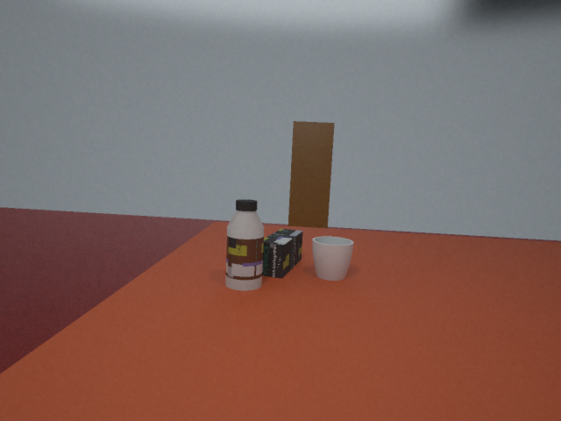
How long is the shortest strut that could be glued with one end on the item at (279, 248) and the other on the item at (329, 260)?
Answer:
3 centimetres
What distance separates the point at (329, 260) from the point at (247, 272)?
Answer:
13 centimetres
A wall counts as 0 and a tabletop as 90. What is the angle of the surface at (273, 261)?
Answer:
0 deg
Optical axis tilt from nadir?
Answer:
82 deg
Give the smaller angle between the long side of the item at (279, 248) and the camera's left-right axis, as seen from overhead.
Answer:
73 deg
